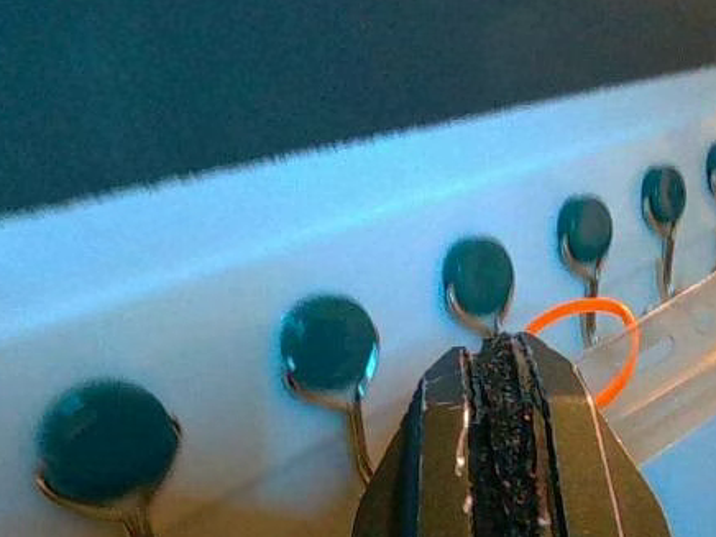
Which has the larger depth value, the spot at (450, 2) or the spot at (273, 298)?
The spot at (450, 2).

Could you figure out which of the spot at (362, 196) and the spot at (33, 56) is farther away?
The spot at (362, 196).

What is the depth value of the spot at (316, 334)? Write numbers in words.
Twelve centimetres.

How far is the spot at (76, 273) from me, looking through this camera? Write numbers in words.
Ten centimetres.

